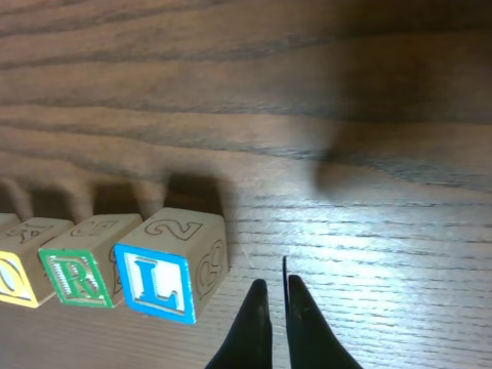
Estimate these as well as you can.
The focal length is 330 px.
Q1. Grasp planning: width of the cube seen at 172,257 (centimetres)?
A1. 4.3 cm

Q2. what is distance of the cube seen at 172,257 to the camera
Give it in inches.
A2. 4.4 in

